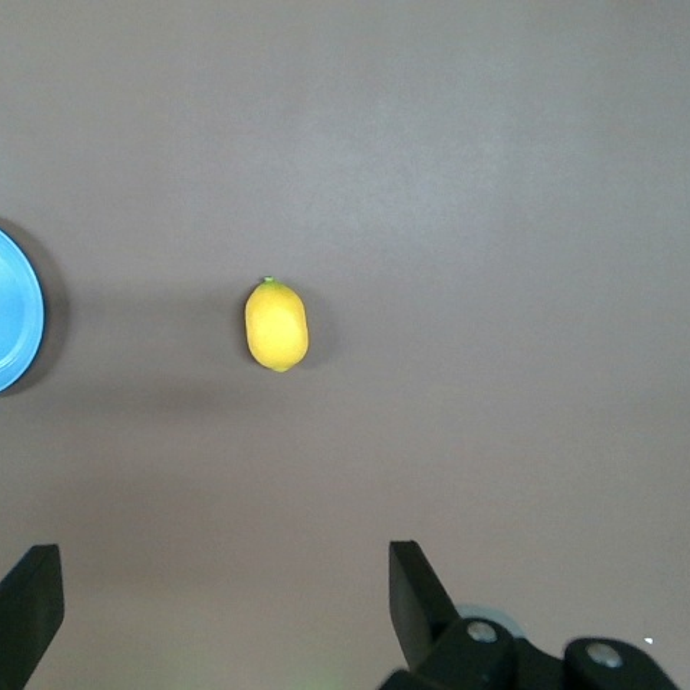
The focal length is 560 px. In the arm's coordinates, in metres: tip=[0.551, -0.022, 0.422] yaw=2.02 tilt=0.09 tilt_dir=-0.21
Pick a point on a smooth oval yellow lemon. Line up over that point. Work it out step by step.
Smooth oval yellow lemon: at (275, 309)
Spot straight below the gripper: (270, 338)
Offset right in the image ≈ 0.005 m
Offset up in the image ≈ 0.026 m
Image right, in the arm's axes = (cos(yaw), sin(yaw)) = (cos(2.02), sin(2.02)) = (-0.434, 0.901)
Image up, in the arm's axes = (-sin(yaw), cos(yaw)) = (-0.901, -0.434)
Move = offset right · image right + offset up · image up = 0.005 · (-0.434, 0.901) + 0.026 · (-0.901, -0.434) = (-0.026, -0.007) m
New position = tip + move = (0.551, -0.022) + (-0.026, -0.007) = (0.525, -0.029) m
Length of the move = √((-0.026)² + (-0.007)²) = 0.027 m
Lined up already (within 0.02 m)? 0.027 ≥ 0.02, so no
